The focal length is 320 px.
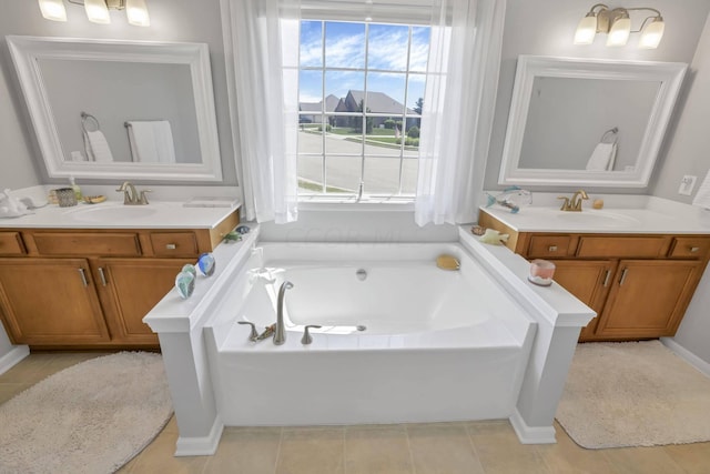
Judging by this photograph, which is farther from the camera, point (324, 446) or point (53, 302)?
point (53, 302)

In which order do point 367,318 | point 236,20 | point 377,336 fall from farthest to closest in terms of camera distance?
point 367,318
point 236,20
point 377,336

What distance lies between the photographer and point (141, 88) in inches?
76.5

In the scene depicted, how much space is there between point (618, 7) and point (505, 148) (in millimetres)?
1020

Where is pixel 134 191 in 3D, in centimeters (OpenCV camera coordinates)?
(-144, -30, 206)

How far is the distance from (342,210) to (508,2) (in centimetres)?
161

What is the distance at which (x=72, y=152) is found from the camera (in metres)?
2.05

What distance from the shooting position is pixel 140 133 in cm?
204

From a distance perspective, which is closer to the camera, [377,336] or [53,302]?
[377,336]

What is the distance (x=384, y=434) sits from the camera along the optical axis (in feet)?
4.94

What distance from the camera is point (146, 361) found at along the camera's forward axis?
1.92 m

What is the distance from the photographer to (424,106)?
194 centimetres

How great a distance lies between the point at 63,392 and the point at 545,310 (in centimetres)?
247

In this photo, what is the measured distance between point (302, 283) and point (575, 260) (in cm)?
171

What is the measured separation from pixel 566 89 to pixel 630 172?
32.0 inches

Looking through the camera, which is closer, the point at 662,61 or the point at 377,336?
the point at 377,336

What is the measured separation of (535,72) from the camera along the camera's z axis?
200cm

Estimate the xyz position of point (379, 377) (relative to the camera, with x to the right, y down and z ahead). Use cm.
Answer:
(11, 64, 142)

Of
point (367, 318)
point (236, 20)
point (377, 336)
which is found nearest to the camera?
point (377, 336)

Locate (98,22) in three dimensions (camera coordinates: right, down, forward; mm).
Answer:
(-1435, -1197, 1763)

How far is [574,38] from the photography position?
1.97 m

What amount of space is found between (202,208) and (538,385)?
2077 millimetres

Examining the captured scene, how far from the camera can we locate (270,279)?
1998mm
